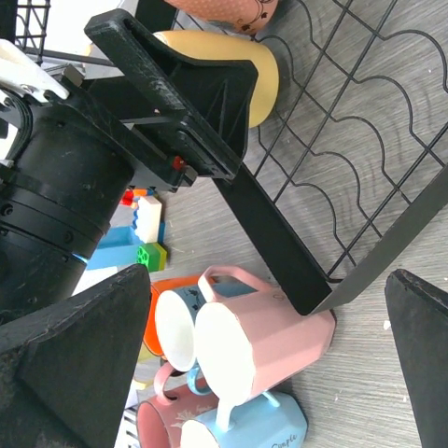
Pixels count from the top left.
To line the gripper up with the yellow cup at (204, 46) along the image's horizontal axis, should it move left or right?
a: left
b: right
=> a
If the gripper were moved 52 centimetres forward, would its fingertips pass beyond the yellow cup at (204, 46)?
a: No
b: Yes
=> b
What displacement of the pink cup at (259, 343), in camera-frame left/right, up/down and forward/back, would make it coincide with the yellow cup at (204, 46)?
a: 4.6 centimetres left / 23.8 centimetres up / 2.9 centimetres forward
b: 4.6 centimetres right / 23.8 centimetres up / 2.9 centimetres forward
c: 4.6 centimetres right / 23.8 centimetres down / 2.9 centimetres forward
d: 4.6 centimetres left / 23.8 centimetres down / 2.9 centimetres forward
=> a
